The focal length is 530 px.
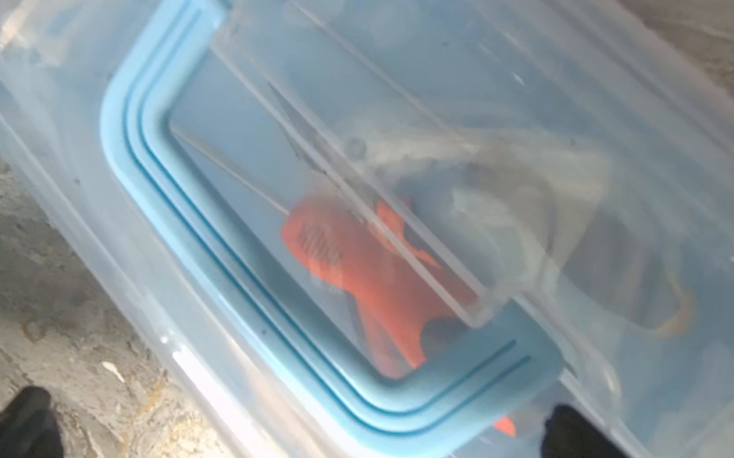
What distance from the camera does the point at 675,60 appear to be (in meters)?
0.240

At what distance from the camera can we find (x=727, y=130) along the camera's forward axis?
24.0cm

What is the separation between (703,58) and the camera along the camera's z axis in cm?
24.0

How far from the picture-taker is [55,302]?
0.882 feet

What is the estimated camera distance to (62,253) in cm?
26.7

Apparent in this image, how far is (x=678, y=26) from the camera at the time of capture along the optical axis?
0.240 meters

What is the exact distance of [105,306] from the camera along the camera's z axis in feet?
0.875

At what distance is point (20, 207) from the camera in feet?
0.883
